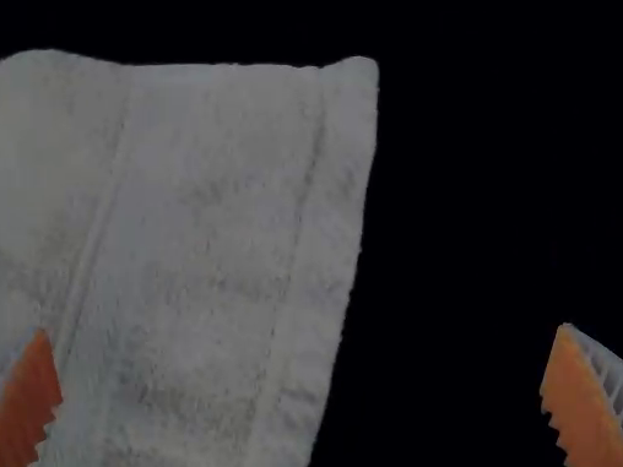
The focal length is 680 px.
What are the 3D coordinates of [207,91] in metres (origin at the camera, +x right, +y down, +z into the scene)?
(-0.035, -0.048, 0.225)

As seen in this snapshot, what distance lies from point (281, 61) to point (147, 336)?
3.95 inches

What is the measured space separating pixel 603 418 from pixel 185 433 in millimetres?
122

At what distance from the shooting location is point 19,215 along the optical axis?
221 mm

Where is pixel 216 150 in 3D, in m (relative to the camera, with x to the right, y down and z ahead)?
(-0.031, -0.027, 0.217)

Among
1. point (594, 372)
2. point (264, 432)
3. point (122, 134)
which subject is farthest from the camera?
point (122, 134)

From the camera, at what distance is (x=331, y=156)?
20.8cm

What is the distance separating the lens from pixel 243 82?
224 mm

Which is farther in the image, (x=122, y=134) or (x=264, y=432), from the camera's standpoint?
(x=122, y=134)

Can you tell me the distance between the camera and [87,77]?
0.765ft

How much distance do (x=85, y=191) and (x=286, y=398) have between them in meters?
0.10

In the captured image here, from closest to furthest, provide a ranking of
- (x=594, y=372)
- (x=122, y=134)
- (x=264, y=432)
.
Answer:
(x=594, y=372) < (x=264, y=432) < (x=122, y=134)

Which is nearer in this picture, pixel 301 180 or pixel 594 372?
pixel 594 372

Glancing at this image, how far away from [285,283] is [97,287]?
0.06 meters

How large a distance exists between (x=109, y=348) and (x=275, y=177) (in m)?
0.07

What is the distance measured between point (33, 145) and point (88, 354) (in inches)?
3.22

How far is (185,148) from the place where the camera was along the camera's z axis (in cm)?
21.9

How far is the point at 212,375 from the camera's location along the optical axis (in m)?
0.19

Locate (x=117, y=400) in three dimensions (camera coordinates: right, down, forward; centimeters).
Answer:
(-5.8, 5.0, 19.0)

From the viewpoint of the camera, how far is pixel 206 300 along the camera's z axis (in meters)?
0.20

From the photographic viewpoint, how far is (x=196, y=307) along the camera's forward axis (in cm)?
19.8

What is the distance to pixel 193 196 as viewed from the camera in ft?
0.70
